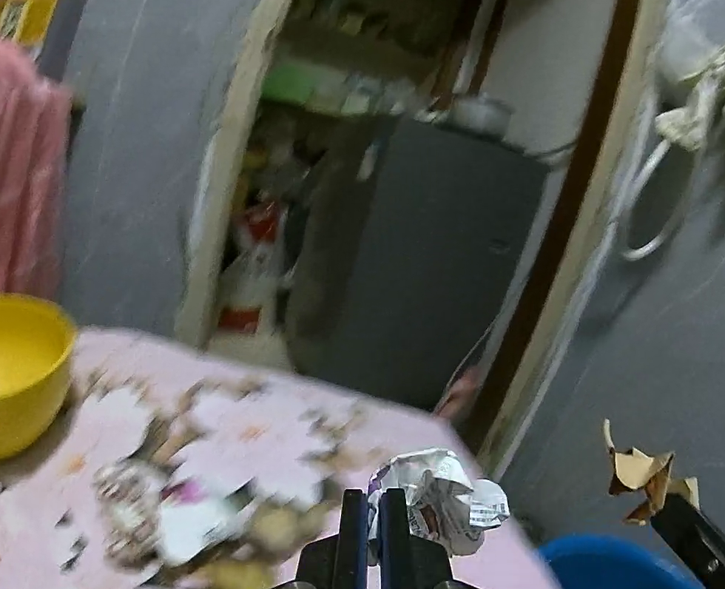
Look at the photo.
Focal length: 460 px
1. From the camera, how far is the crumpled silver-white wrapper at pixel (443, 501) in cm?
13.1 centimetres
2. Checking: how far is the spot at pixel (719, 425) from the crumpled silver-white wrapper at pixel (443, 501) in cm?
77.1 centimetres
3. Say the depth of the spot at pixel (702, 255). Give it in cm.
70.2 centimetres
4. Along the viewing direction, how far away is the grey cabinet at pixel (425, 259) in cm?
117.5 centimetres
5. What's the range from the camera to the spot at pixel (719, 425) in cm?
59.3 centimetres
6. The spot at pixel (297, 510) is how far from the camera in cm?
24.5 centimetres
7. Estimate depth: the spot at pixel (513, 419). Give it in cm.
97.7 centimetres
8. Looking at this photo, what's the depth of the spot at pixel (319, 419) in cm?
31.9 centimetres
